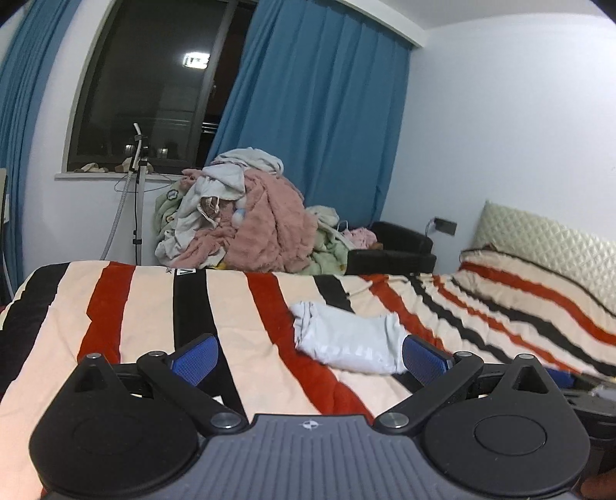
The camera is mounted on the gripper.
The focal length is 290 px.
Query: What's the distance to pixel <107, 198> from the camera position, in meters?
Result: 1.46
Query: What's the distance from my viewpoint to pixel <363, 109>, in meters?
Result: 2.03
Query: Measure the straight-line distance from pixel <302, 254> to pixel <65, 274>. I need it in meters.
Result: 1.19
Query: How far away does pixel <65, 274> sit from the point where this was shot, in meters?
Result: 0.52
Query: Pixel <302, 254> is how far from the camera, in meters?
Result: 1.56
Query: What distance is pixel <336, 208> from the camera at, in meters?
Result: 2.23
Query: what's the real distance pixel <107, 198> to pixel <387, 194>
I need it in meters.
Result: 2.13
